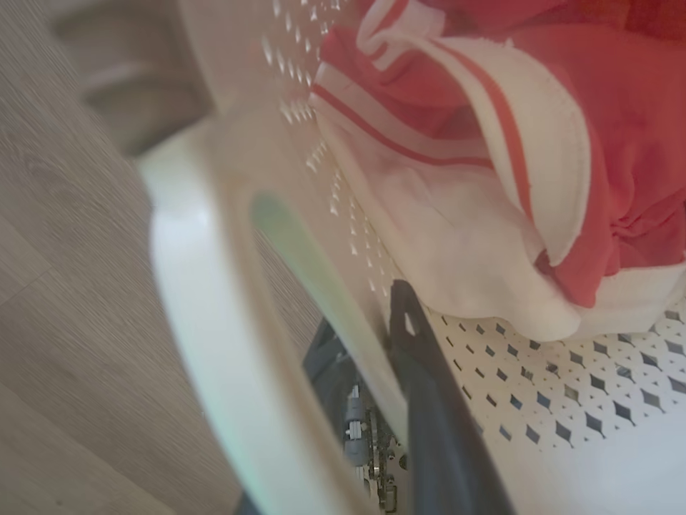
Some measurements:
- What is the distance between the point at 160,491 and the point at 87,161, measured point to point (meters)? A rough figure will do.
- Approximately 0.49 m.
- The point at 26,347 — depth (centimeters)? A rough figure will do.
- Approximately 46 cm.
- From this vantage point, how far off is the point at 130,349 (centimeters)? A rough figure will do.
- Approximately 46 cm.
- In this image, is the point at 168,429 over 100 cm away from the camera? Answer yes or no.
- No.
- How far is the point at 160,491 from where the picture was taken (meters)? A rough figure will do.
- Approximately 0.56 m.
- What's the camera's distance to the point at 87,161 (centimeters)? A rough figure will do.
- Approximately 37 cm.
